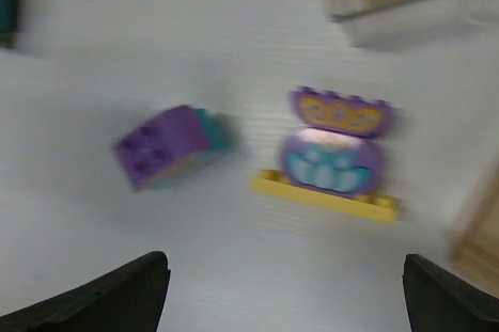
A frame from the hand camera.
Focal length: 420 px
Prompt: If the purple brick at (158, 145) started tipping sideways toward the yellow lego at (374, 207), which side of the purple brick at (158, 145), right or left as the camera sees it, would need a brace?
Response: right

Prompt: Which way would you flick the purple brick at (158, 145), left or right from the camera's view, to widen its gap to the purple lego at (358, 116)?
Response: left

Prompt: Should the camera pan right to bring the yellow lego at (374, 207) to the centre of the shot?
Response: yes

